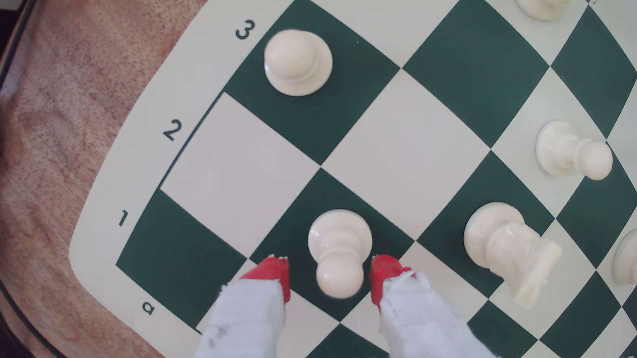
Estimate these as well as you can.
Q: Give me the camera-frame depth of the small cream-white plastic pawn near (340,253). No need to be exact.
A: 101 mm
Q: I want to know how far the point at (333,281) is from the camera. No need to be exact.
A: 96 mm
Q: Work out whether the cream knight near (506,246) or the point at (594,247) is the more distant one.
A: the point at (594,247)
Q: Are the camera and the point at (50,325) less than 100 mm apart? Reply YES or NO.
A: NO
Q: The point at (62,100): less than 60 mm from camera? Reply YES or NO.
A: NO
